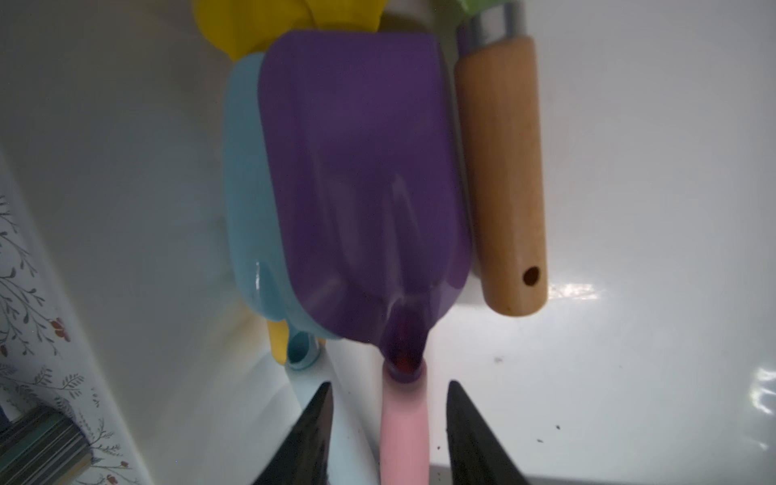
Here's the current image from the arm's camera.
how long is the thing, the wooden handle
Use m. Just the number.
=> 0.074
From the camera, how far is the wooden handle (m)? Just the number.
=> 0.076
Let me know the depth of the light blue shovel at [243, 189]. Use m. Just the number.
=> 0.093
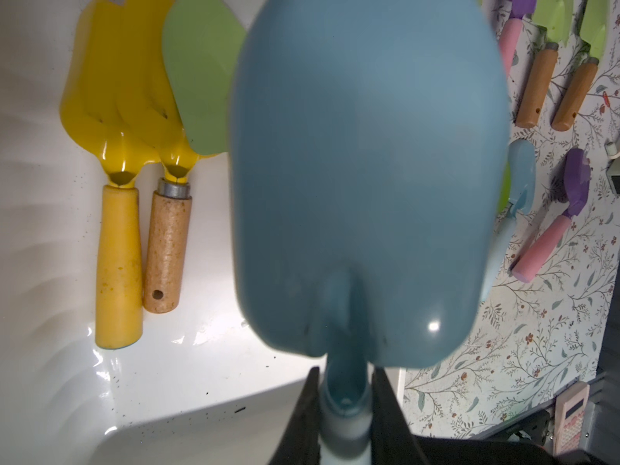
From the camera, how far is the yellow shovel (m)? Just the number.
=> 0.155
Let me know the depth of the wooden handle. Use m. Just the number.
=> 0.165
